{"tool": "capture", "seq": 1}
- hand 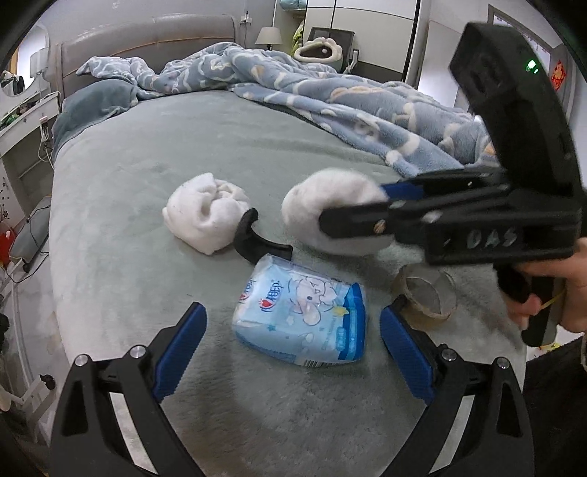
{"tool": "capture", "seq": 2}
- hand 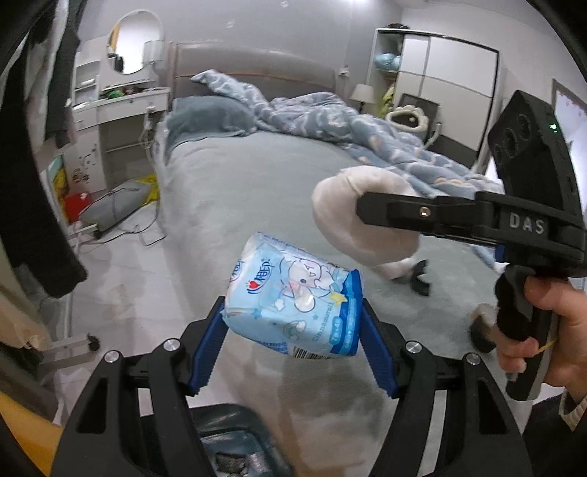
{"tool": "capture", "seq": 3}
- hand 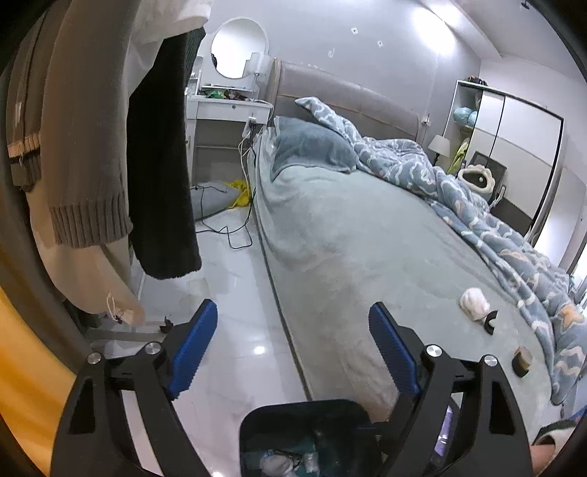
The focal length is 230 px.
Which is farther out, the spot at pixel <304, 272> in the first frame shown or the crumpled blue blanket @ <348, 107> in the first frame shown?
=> crumpled blue blanket @ <348, 107> in the first frame shown
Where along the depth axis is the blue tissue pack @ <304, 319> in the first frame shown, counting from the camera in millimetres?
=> 114
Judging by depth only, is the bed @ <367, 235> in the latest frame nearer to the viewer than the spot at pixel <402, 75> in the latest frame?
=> yes
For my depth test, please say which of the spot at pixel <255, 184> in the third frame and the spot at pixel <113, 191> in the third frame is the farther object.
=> spot at pixel <255, 184> in the third frame
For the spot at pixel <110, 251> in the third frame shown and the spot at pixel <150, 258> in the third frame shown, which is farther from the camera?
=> spot at pixel <150, 258> in the third frame shown
